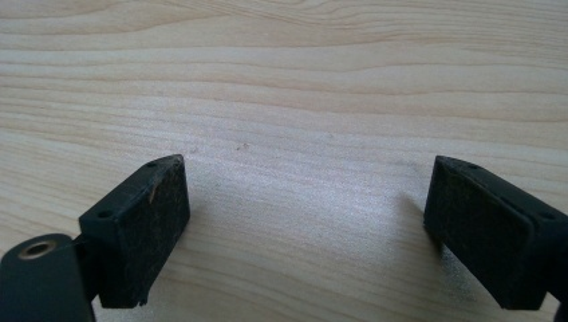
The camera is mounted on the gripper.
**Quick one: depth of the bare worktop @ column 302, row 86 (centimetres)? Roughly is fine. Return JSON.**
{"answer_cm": 14}

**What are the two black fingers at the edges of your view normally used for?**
They are normally used for gripping and holding objects.

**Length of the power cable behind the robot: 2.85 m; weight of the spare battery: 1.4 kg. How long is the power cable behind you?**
2.85 m

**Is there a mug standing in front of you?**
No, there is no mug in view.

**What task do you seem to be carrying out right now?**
No particular task is evident, as the open gripper is just over a wood-grain surface with nothing to pick up.

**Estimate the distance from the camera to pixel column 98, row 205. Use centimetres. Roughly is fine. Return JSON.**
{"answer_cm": 6}

